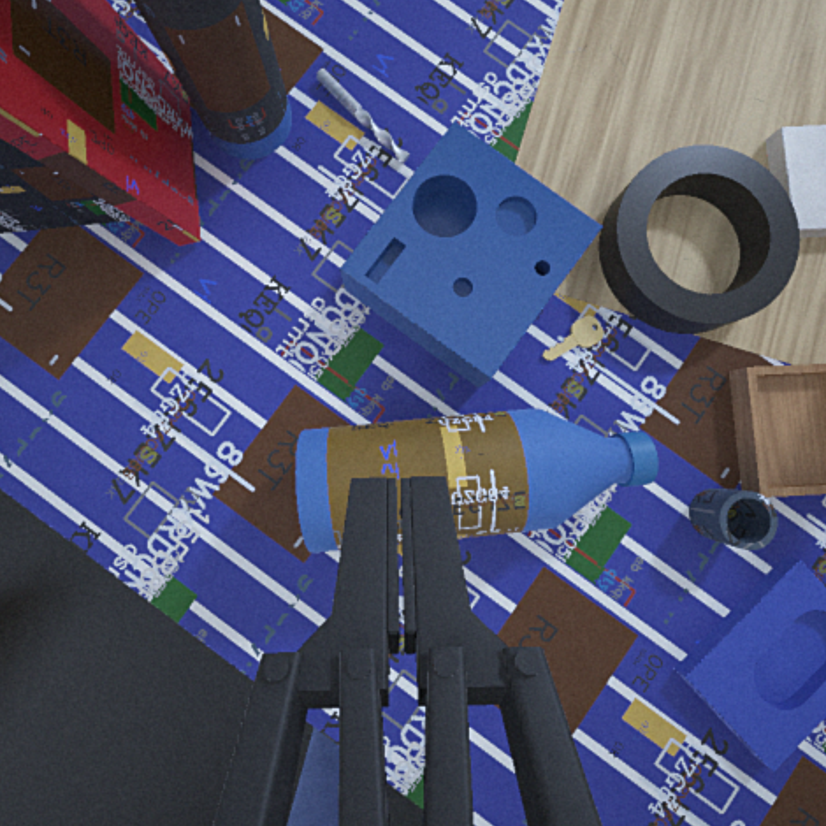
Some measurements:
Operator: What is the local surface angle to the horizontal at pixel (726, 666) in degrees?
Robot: 0°
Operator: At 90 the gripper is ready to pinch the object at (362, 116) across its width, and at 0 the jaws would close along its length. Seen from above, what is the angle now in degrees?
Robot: 47°
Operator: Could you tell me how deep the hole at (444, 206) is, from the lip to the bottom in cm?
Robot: 2 centimetres
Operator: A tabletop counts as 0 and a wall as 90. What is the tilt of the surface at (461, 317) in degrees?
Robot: 0°
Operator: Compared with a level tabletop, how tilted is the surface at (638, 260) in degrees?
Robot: 0°
